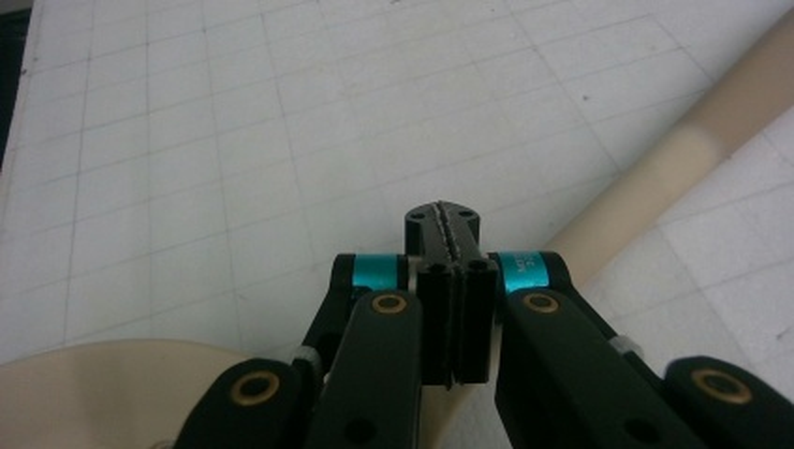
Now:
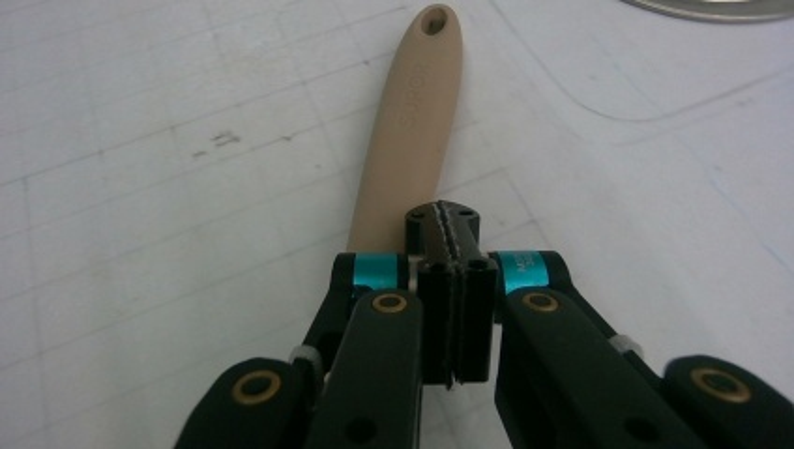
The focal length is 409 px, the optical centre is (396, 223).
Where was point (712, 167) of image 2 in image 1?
out of view
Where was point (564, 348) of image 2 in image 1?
on the gripper
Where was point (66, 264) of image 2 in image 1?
[298, 65]
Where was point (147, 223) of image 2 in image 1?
[357, 42]
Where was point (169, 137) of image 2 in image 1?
out of view
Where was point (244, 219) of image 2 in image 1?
[435, 41]
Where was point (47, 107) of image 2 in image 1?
out of view
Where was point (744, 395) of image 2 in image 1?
on the gripper
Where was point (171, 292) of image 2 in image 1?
[381, 83]
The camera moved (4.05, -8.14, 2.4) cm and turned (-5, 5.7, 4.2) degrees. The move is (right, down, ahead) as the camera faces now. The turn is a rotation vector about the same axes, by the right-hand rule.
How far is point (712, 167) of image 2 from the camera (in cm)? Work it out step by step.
Same point in image 1: out of view, so can't triangulate
Estimated depth: about 12.9 cm
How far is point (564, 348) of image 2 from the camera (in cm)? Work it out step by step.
Same point in image 1: it moves with the camera, so can't triangulate
Estimated depth: about 5.6 cm
